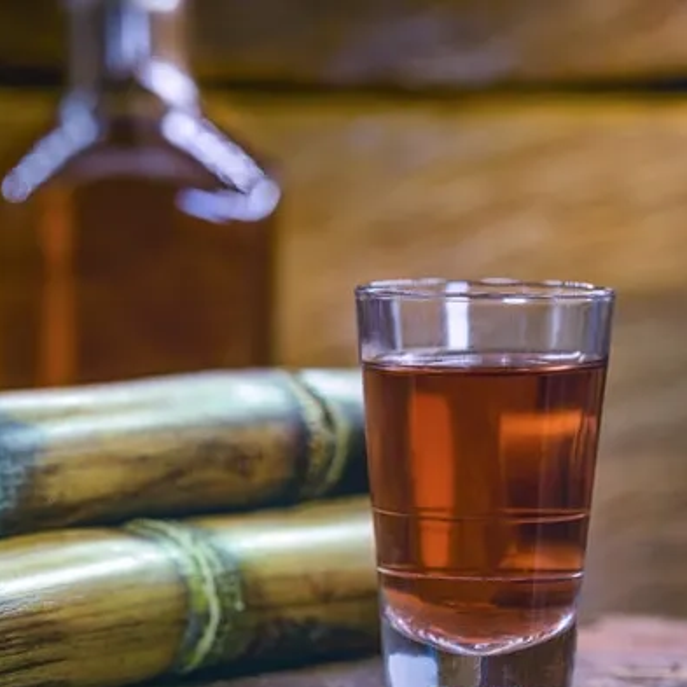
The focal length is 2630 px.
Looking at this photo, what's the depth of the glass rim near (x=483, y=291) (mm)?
509 mm

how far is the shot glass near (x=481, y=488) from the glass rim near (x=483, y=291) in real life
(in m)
0.052 m

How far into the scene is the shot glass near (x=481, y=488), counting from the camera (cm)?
47.4 cm

